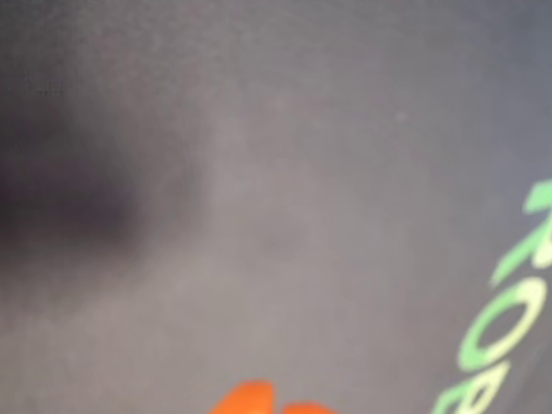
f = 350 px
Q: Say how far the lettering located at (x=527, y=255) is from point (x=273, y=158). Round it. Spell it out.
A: twenty-five centimetres
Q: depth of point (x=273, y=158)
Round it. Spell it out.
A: fourteen centimetres
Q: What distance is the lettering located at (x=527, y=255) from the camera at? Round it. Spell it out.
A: twenty-eight centimetres
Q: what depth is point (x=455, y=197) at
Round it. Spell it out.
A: twenty-one centimetres
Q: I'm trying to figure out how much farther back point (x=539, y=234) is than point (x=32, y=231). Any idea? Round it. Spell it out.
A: seventeen centimetres
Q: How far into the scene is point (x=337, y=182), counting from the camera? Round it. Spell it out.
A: seventeen centimetres
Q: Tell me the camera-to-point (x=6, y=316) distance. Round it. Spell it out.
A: eleven centimetres
